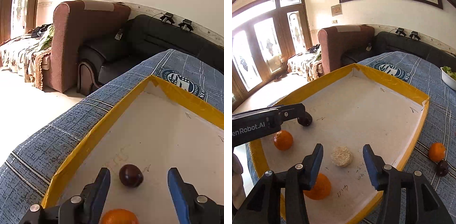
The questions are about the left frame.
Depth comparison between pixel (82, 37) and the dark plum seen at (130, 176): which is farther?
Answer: pixel (82, 37)
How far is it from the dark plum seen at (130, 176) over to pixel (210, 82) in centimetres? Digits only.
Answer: 48.2
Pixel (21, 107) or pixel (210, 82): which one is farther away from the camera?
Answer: pixel (21, 107)
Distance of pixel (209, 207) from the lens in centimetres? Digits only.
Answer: 5.2
